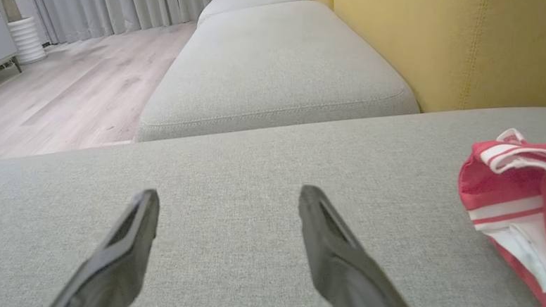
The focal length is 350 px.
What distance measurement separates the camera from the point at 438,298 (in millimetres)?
246

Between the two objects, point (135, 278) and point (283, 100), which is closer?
point (135, 278)

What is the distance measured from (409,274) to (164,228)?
0.21m

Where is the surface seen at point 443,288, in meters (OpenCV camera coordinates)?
(0.118, 0.094, 0.253)

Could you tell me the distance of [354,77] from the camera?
707 mm

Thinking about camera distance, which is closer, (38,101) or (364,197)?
(364,197)

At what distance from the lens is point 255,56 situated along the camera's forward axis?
84.1 cm

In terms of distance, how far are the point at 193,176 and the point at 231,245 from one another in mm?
125

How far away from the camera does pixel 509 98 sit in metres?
0.59

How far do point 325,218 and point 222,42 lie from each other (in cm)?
99.6

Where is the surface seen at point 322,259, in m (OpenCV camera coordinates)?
(0.012, 0.026, 0.088)

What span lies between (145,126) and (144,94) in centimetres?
125.7

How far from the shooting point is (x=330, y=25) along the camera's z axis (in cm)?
106.2

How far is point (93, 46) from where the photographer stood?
10.326 ft

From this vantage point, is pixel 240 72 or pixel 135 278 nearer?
pixel 135 278

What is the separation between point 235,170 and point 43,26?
13.649 feet

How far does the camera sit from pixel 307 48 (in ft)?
2.85

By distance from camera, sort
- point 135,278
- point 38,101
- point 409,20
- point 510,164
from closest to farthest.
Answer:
point 135,278 → point 510,164 → point 409,20 → point 38,101

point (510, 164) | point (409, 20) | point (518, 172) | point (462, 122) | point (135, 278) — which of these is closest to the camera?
point (135, 278)

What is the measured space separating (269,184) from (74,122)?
1.59 meters

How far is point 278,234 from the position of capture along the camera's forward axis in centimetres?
30.0

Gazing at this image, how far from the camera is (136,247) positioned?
8.0 centimetres

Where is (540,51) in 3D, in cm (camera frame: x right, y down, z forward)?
(38.2, -14.6, 55.1)
